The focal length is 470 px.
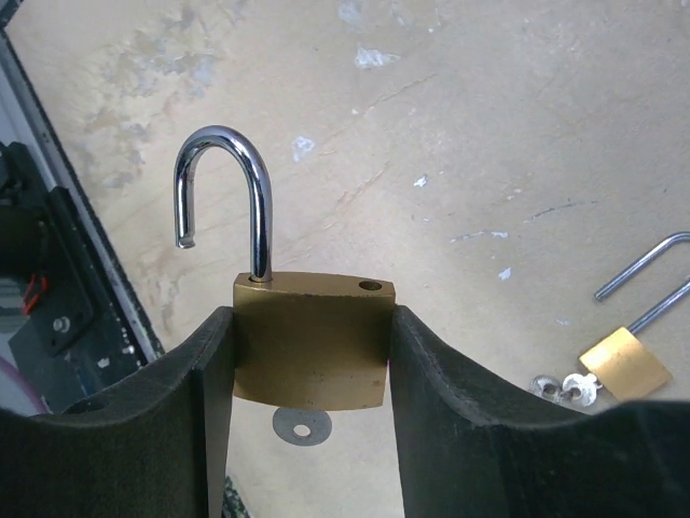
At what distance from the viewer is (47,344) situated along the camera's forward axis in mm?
385

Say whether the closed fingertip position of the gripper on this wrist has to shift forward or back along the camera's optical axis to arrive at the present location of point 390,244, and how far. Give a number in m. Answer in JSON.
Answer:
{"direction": "forward", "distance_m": 0.136}

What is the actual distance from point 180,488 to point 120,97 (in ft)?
1.28

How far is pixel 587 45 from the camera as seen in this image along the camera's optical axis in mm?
251

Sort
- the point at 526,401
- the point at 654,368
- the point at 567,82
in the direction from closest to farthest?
1. the point at 526,401
2. the point at 654,368
3. the point at 567,82

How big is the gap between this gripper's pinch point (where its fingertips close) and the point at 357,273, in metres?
0.14

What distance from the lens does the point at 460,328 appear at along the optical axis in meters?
0.27

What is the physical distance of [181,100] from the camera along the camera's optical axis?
1.173ft

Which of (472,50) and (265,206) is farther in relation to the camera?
(472,50)

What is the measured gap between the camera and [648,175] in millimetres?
237

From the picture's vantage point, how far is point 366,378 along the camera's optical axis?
14.3cm

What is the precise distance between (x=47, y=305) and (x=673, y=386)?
442 mm

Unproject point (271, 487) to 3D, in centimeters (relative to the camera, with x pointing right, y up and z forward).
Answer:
(-5.0, -15.3, 30.8)

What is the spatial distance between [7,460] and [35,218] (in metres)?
0.42

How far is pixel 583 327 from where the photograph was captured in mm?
243

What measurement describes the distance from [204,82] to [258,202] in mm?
252

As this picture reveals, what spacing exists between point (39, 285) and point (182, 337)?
0.507ft

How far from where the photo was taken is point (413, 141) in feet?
0.93

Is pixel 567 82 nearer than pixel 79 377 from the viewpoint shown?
Yes

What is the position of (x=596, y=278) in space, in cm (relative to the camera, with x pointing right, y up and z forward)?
(12.7, -1.0, 24.2)

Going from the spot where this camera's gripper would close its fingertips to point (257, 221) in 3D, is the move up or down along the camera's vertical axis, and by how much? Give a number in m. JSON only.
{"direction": "up", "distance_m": 0.029}

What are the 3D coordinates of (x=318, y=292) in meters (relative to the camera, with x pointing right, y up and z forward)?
(-0.008, -0.010, 0.135)

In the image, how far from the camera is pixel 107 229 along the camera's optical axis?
0.38m

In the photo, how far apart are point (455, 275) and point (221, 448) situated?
0.19 meters

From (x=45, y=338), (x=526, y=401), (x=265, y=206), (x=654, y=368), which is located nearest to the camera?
(x=526, y=401)

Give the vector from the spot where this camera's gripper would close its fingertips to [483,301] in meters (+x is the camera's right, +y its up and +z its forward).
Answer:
(0.086, -0.006, 0.114)

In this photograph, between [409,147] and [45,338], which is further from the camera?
[45,338]
